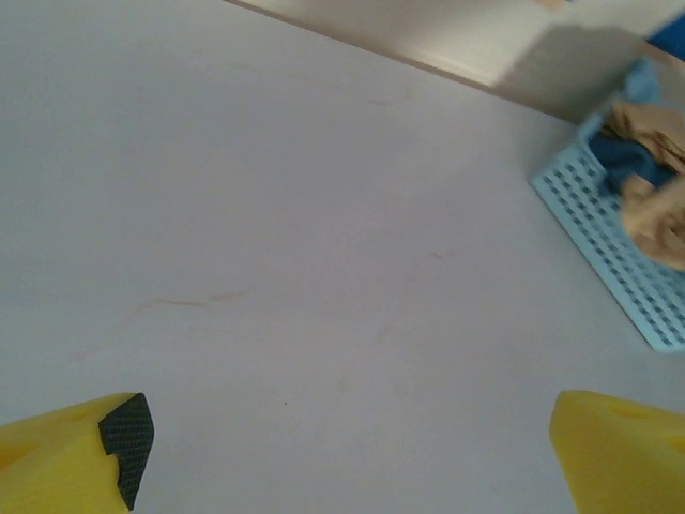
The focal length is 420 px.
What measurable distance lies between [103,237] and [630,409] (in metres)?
0.30

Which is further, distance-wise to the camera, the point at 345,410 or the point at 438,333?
the point at 438,333

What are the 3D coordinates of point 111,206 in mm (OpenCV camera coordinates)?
(-161, -35, 292)

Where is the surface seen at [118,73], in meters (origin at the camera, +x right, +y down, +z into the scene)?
(-0.174, -0.142, 0.323)

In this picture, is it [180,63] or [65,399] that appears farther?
[180,63]

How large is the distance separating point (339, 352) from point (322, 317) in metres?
0.03

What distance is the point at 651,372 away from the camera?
0.50m

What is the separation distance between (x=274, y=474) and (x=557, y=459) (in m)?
0.28

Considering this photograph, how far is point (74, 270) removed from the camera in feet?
0.89

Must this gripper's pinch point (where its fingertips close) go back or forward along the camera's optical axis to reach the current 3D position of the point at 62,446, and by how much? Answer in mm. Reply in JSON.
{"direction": "back", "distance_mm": 25}

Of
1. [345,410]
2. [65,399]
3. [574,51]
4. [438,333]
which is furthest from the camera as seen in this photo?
[574,51]

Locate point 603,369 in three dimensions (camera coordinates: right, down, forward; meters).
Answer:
(0.288, 0.126, 0.462)

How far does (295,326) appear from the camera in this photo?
1.061 feet

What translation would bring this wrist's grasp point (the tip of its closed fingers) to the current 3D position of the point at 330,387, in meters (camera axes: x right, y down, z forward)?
(-0.011, 0.065, 0.227)

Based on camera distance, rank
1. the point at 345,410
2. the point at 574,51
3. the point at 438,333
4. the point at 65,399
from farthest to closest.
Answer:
the point at 574,51 → the point at 438,333 → the point at 345,410 → the point at 65,399

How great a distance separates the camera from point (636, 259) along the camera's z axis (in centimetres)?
46.7

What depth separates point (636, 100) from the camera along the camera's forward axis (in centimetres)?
50.7

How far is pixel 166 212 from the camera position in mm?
307

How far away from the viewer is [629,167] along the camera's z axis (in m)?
0.43

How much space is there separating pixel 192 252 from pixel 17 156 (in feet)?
0.41

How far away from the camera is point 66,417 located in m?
0.08

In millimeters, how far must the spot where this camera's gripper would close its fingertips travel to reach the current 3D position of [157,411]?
219

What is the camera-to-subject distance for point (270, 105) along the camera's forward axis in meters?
0.38

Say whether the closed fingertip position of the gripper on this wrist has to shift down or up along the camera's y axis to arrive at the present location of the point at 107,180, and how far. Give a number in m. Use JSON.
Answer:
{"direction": "up", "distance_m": 0.089}

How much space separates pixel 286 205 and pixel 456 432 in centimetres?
24.0

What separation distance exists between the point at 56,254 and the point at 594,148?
0.50 meters

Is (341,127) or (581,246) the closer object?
(341,127)
